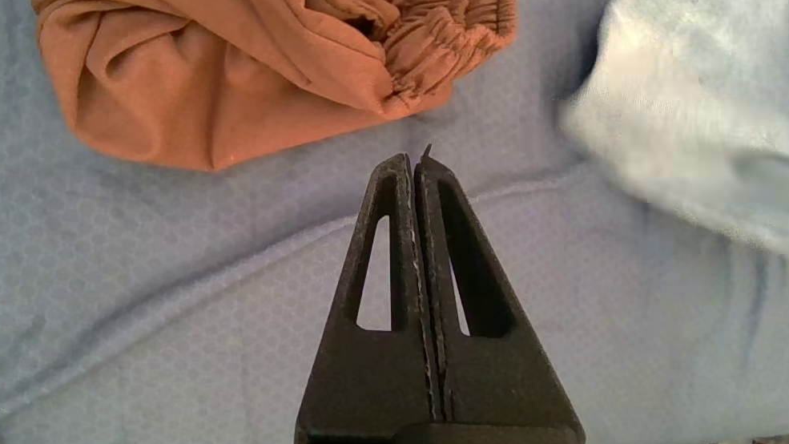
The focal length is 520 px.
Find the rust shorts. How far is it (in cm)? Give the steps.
Position in the image: (214, 54)
Endpoints: (37, 32), (515, 32)
Size in the image = 515 - 37 = 478 px
True size ≈ 20.6 cm
Distance = focal length · true size / size in the image = 520 · 20.6 / 478 = 22.4 cm
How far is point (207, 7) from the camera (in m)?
0.21
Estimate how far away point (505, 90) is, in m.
0.34
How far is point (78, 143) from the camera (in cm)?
24.3
